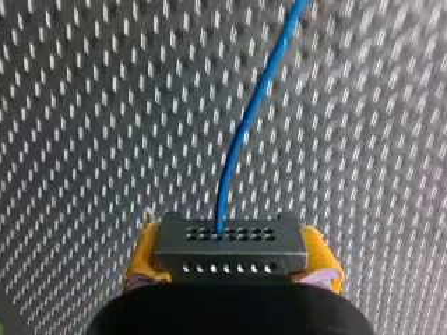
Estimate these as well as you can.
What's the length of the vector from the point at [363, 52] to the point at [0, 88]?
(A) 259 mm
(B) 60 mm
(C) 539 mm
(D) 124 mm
A
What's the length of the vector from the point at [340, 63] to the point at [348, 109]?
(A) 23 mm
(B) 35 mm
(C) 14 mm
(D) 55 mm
B
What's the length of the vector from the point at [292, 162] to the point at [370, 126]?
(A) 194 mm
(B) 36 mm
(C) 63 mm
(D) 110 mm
C
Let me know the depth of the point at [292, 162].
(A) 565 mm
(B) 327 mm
B
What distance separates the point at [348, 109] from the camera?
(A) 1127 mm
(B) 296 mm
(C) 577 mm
B
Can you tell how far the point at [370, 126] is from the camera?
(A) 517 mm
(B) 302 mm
B
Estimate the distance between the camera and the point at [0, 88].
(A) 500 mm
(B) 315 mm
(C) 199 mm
B
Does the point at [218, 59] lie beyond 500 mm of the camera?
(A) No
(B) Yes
A
